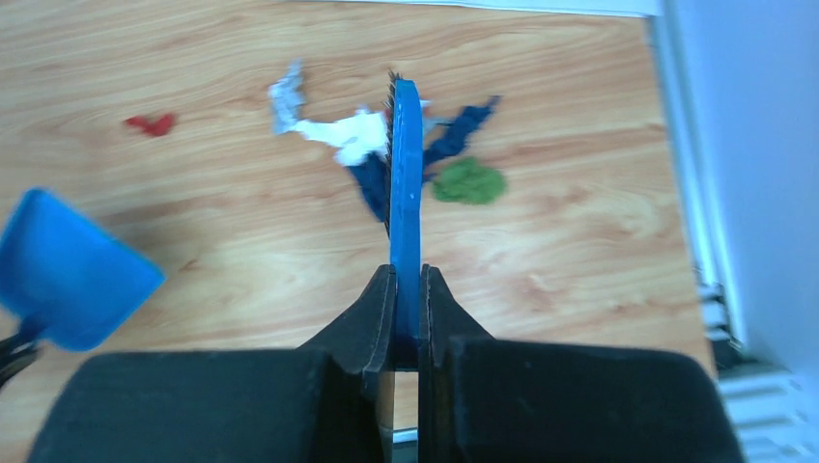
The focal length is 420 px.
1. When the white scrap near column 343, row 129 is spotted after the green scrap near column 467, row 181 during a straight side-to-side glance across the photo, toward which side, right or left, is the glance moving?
left
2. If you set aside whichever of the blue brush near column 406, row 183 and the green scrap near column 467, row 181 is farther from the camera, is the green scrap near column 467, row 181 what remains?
no
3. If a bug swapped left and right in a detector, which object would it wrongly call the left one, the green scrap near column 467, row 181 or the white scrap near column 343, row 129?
the green scrap
